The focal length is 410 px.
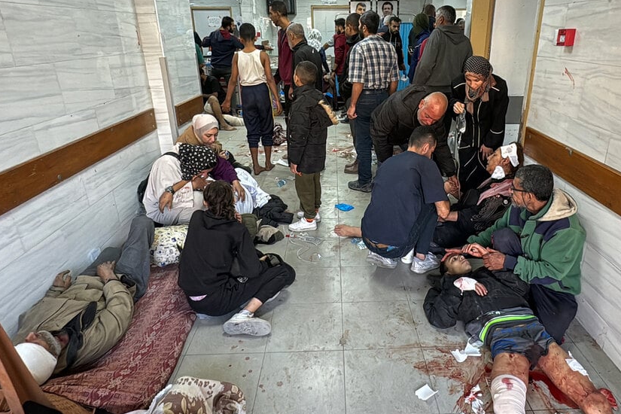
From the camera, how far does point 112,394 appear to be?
1.90 meters

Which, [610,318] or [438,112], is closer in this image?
[610,318]

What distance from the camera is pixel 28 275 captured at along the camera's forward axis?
2221 mm

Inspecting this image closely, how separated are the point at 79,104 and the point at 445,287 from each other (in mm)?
2597

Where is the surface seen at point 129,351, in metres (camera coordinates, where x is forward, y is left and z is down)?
(2.23, 0.96, 0.77)

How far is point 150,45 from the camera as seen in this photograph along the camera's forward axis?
144 inches

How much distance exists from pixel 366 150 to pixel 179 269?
2471mm

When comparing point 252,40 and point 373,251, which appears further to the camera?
point 252,40

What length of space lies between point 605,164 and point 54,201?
3067mm

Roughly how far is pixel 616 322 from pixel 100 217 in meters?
3.23

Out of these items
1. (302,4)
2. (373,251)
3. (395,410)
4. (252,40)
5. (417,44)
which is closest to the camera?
(395,410)

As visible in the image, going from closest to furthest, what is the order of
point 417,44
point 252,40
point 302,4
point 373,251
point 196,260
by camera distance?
point 196,260
point 373,251
point 252,40
point 417,44
point 302,4

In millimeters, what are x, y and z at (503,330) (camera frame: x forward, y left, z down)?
(2097, -1012, 642)

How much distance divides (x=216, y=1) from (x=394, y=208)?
34.8 feet

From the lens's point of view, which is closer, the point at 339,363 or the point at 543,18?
the point at 339,363

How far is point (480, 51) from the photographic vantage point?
448 cm

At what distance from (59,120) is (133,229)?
86 cm

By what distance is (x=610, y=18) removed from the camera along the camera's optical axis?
6.65ft

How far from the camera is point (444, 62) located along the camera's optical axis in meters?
3.75

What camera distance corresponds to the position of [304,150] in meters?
3.35

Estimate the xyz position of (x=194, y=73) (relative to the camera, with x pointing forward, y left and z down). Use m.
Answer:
(4.71, 1.32, -1.53)

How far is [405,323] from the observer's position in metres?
2.46

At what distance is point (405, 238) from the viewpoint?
108 inches
